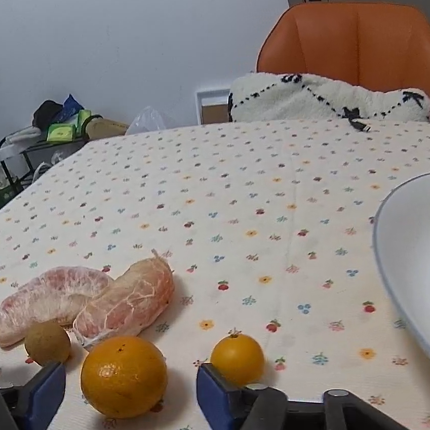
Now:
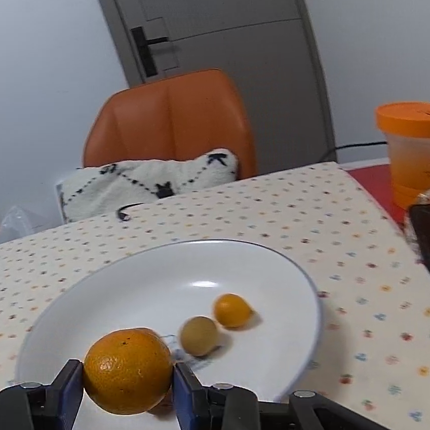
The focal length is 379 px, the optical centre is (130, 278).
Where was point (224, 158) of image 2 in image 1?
[421, 99]
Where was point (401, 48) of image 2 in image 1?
out of view
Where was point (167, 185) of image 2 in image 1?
[356, 111]
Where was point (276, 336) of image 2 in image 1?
out of view
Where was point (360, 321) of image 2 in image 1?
out of view
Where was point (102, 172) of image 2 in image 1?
[284, 80]
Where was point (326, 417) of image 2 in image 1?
on the gripper
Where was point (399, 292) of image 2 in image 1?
out of view
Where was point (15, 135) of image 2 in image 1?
[158, 35]
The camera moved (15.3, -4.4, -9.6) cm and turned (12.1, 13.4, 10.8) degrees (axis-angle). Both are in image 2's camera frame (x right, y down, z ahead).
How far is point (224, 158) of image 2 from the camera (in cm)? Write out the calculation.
Same point in image 1: (421, 99)
Lens distortion: too large to triangulate
Estimated depth ≈ 78.3 cm
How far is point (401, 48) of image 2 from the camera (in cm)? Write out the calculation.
Same point in image 1: out of view, so can't triangulate
Estimated depth ≈ 71.3 cm
